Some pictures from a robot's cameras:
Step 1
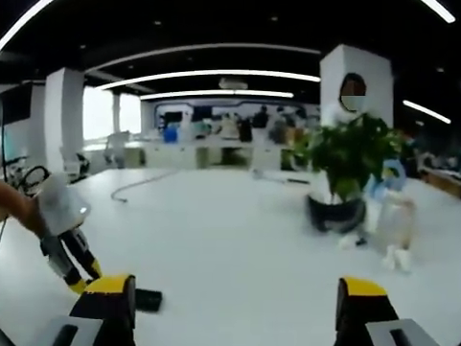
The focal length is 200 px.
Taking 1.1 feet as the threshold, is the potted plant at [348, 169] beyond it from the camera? yes
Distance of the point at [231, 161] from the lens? 16.1 feet
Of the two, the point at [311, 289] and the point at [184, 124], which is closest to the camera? the point at [311, 289]
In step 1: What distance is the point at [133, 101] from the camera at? 16.0 feet
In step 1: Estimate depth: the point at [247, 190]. 2.7 feet
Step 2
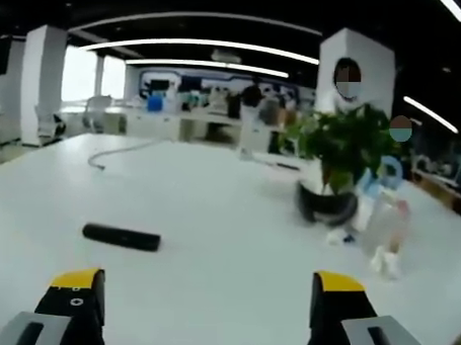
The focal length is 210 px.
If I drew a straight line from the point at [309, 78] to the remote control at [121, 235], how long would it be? 19.2 feet
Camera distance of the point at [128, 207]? 1.4 feet
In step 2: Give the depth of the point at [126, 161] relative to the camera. 2.4 feet
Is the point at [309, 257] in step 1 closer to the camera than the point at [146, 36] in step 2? yes
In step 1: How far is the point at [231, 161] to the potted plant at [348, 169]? 14.6 feet
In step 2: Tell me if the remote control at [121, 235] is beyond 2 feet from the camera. no
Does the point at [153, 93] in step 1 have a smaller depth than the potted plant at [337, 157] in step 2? no
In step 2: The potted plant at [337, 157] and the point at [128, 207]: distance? 1.7 feet
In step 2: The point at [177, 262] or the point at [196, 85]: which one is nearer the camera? the point at [177, 262]
